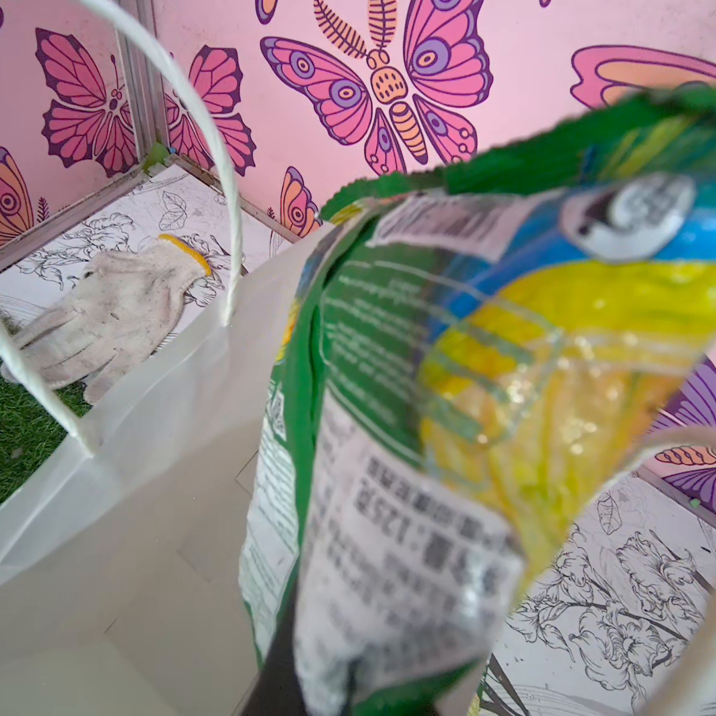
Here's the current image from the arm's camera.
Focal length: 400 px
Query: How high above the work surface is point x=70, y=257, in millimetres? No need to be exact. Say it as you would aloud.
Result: zero millimetres
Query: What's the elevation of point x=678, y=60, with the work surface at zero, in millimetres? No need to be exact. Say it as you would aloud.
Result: three hundred nine millimetres
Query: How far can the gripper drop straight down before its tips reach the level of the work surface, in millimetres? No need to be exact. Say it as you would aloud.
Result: two hundred eighty-nine millimetres
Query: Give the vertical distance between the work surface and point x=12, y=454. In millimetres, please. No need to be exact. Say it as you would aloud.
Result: fifteen millimetres
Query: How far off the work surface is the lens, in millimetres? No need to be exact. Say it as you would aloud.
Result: three hundred ninety-three millimetres
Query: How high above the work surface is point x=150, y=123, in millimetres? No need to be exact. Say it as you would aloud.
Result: twenty-three millimetres
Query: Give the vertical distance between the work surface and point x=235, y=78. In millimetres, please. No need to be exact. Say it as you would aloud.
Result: one hundred twenty-eight millimetres
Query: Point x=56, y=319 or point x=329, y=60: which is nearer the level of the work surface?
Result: point x=56, y=319
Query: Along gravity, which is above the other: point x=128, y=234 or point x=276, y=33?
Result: point x=276, y=33
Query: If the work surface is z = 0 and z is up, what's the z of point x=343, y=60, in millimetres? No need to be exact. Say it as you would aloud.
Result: two hundred one millimetres
